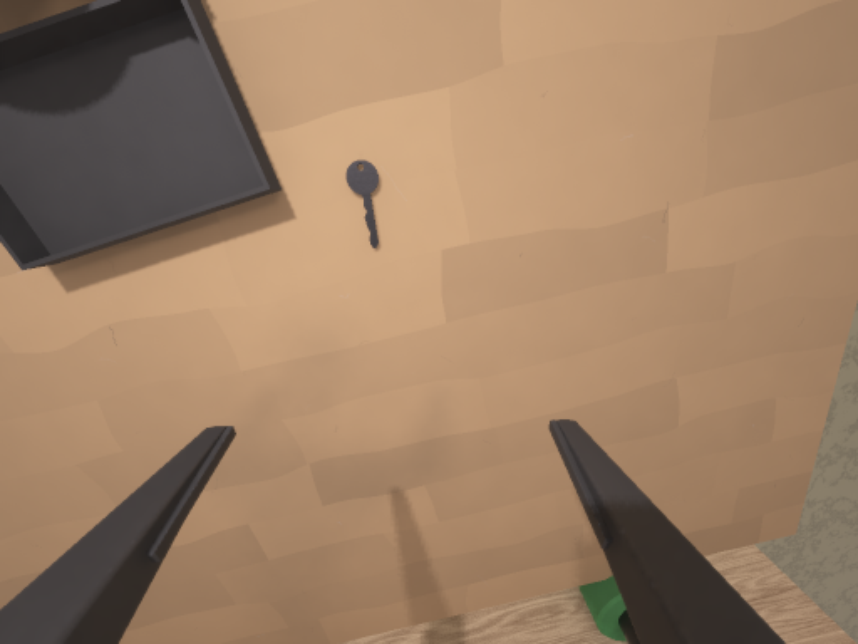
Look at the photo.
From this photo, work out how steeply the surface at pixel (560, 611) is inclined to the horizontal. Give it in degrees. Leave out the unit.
90
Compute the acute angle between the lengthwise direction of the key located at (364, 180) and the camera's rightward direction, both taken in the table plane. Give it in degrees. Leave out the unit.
74
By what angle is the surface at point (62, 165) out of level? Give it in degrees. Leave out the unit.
0
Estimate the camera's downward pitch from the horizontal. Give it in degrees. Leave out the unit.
69
